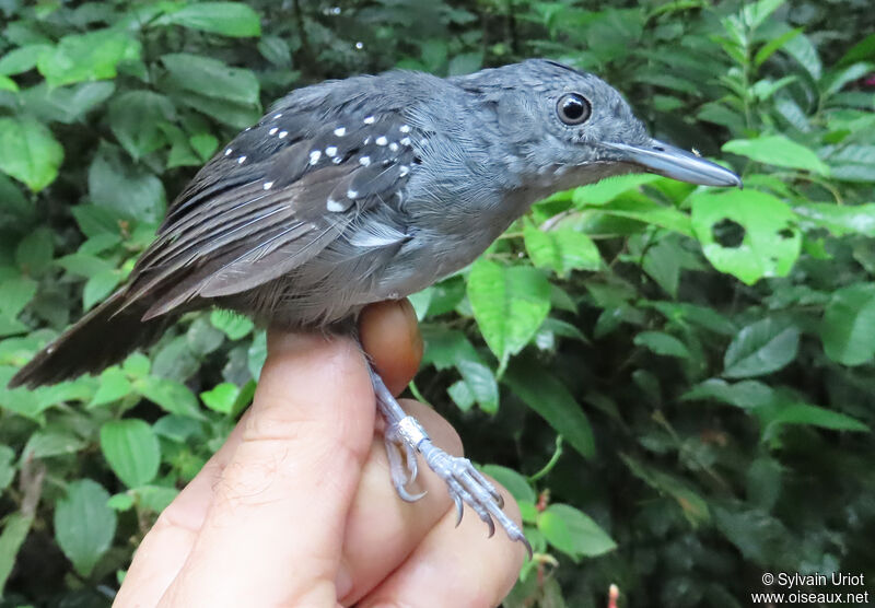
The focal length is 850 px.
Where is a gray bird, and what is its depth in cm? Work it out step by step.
Location: (371, 219)
Edges: (10, 383), (628, 109)
Apparent size = sqrt((628 - 10)^2 + (383 - 109)^2) = 676 px
Physical size ≈ 12.6 cm
Depth = focal length * physical size / apparent size = 850 * 12.6 / 676 = 15.8 cm
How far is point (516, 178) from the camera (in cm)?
15.9
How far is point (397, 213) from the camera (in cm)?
15.3
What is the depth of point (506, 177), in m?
0.159
